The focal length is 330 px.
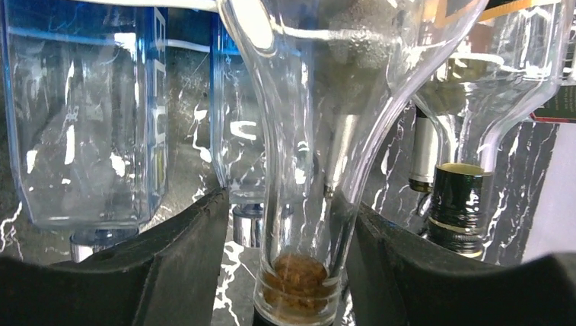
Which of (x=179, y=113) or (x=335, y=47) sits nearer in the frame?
(x=335, y=47)

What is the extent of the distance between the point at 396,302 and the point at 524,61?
0.117 meters

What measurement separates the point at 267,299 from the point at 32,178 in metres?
0.119

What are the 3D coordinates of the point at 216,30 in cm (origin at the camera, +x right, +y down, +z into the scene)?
(-4.1, -7.6, 18.5)

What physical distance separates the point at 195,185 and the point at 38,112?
12.3cm

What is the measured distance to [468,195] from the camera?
0.545ft

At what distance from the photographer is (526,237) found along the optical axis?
0.514 m

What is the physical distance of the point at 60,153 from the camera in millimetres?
144

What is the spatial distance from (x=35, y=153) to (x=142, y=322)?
11.8 cm

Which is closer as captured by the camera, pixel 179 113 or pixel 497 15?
pixel 497 15

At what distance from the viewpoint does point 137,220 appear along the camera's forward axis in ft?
0.529

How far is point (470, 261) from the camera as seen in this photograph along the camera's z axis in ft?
0.245

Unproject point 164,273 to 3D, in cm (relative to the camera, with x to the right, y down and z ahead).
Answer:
(-2.8, 2.5, 7.5)

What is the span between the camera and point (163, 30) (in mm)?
182

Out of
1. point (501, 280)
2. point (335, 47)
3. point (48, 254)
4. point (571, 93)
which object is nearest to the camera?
point (501, 280)

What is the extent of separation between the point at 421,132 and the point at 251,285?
0.668 feet

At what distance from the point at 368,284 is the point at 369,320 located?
0.010m

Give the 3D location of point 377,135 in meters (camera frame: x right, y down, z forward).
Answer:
(0.027, -0.008, 0.100)

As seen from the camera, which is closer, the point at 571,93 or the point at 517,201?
the point at 571,93

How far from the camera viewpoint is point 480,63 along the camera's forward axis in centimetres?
13.8

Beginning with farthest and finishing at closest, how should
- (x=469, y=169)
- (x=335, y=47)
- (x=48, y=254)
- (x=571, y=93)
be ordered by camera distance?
(x=571, y=93) → (x=48, y=254) → (x=469, y=169) → (x=335, y=47)

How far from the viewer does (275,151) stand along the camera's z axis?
0.328 ft

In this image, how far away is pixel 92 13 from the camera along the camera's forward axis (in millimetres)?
136
